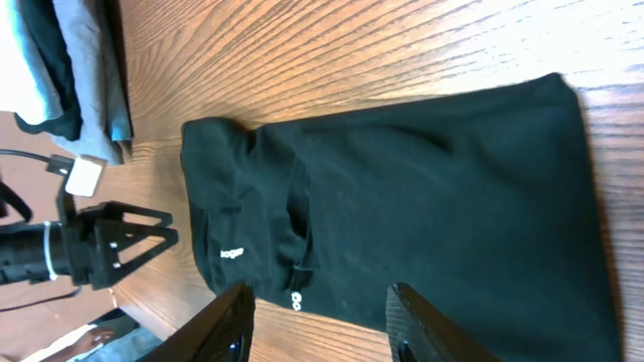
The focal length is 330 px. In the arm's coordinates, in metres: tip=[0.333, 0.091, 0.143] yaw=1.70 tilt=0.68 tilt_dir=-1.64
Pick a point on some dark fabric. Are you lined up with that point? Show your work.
Dark fabric: at (428, 194)
Going straight down, the gripper lands at: (462, 184)
Gap right in the picture ~ -0.021 m
Gap up in the picture ~ -0.010 m
Picture right, in the arm's axes = (cos(yaw), sin(yaw)) = (cos(1.70), sin(1.70)) = (-0.129, 0.992)
Picture up, in the arm's axes = (-sin(yaw), cos(yaw)) = (-0.992, -0.129)
Move = gap right * picture right + gap up * picture up = -0.021 * (-0.129, 0.992) + (-0.010) * (-0.992, -0.129) = (0.013, -0.020) m
Target = tip + move = (0.333, 0.091) + (0.013, -0.020) = (0.346, 0.071) m
Distance to move = sqrt(0.013**2 + (-0.020)**2) = 0.024 m
Lined up (within 0.02 m)? 0.024 >= 0.02, so no
